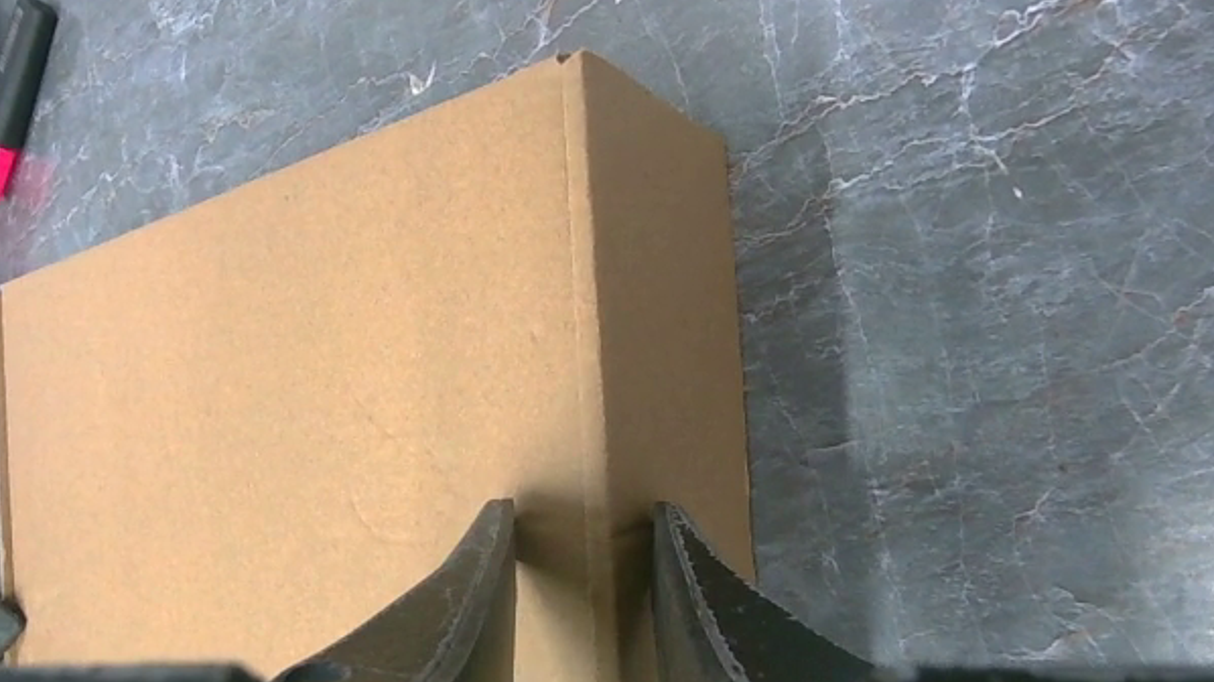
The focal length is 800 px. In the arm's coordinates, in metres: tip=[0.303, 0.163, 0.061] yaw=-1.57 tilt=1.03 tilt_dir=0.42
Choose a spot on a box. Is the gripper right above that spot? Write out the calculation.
Box: at (268, 396)
Where the gripper would land: (590, 520)
Error right in the image ≈ -0.090 m
Error up in the image ≈ 0.026 m
Image right, in the arm's axes = (cos(yaw), sin(yaw)) = (cos(-1.57), sin(-1.57)) = (0.001, -1.000)
Image up, in the arm's axes = (-sin(yaw), cos(yaw)) = (1.000, 0.001)
Move = error right * image right + error up * image up = -0.090 * (0.001, -1.000) + 0.026 * (1.000, 0.001) = (0.026, 0.090) m
New position = tip + move = (0.303, 0.163) + (0.026, 0.090) = (0.329, 0.253) m
Distance to move = sqrt(0.026^2 + 0.090^2) = 0.094 m
Lined up (within 0.02 m)? 0.094 >= 0.02, so no
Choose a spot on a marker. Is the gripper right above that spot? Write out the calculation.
Marker: at (3, 122)
Where the gripper would land: (590, 520)
Error right in the image ≈ -0.383 m
Error up in the image ≈ 0.176 m
Image right, in the arm's axes = (cos(yaw), sin(yaw)) = (cos(-1.57), sin(-1.57)) = (0.001, -1.000)
Image up, in the arm's axes = (-sin(yaw), cos(yaw)) = (1.000, 0.001)
Move = error right * image right + error up * image up = -0.383 * (0.001, -1.000) + 0.176 * (1.000, 0.001) = (0.176, 0.383) m
New position = tip + move = (0.303, 0.163) + (0.176, 0.383) = (0.479, 0.546) m
Distance to move = sqrt(0.176^2 + 0.383^2) = 0.422 m
Lined up (within 0.02 m)? 0.422 >= 0.02, so no
